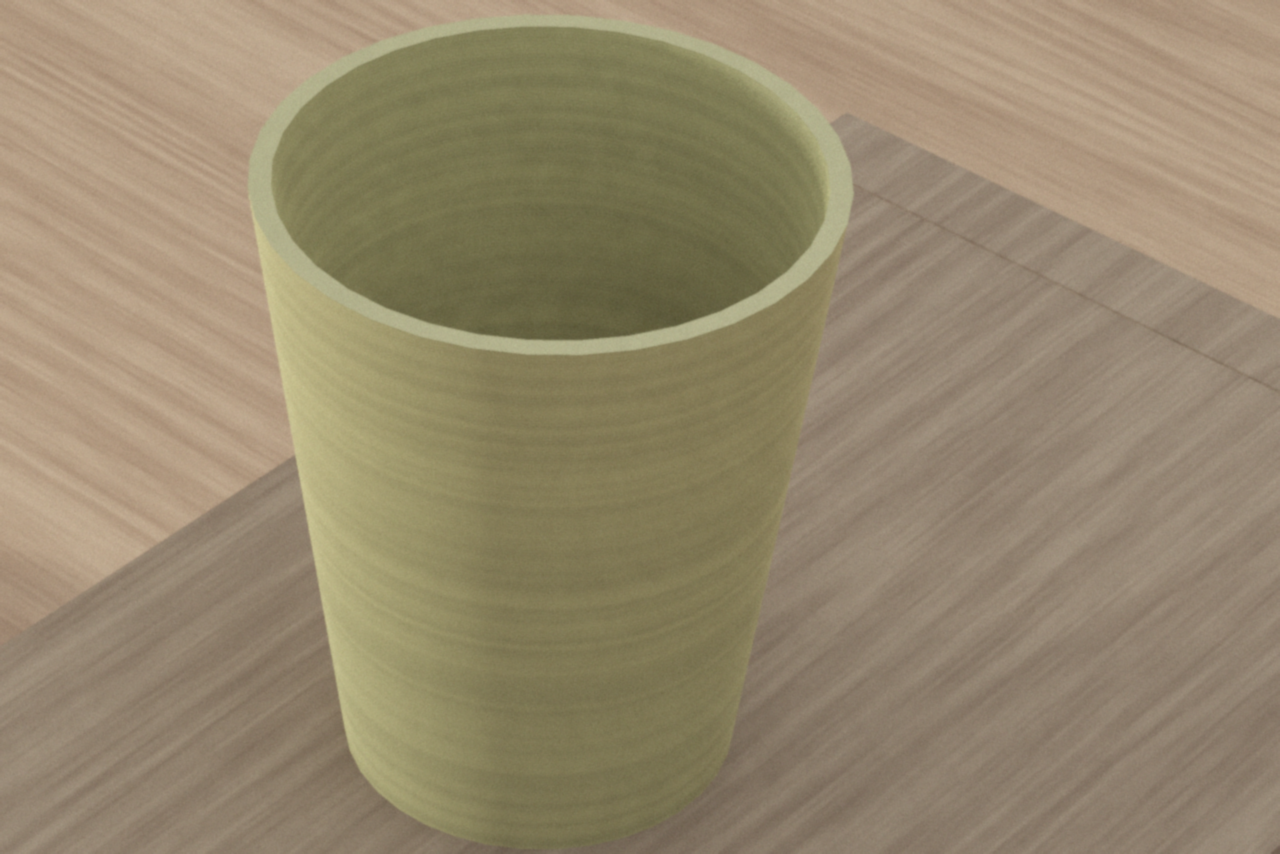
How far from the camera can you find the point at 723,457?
60.0cm

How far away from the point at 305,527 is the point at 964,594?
9.9 centimetres

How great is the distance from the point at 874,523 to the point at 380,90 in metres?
0.117

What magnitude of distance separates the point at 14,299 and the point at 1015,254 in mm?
913

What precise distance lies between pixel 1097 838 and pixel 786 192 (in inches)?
3.98

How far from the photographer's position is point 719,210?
64.0cm

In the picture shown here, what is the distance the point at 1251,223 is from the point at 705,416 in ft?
3.674

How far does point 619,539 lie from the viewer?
60.1 cm

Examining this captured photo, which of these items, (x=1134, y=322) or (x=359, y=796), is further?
(x=1134, y=322)

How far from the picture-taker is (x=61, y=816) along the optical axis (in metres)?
0.644

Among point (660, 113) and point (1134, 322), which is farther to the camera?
point (1134, 322)

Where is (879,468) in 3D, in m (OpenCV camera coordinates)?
(0.037, 0.006, 0.713)

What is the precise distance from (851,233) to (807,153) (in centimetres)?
14.4

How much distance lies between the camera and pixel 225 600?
0.683 metres

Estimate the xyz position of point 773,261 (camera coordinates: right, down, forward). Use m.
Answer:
(0.018, -0.023, 0.633)

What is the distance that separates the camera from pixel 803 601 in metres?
0.687

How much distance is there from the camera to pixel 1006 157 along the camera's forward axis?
5.637 ft

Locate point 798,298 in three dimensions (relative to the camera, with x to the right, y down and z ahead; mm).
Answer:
(20, -16, 591)

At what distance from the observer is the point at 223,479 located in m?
1.550

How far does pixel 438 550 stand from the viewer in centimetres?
60.4

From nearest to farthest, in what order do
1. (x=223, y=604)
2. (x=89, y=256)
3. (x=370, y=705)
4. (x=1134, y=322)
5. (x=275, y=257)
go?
1. (x=275, y=257)
2. (x=370, y=705)
3. (x=223, y=604)
4. (x=1134, y=322)
5. (x=89, y=256)

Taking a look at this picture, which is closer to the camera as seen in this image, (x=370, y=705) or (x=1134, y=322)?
(x=370, y=705)

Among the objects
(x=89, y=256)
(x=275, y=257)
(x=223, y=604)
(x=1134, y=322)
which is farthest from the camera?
(x=89, y=256)
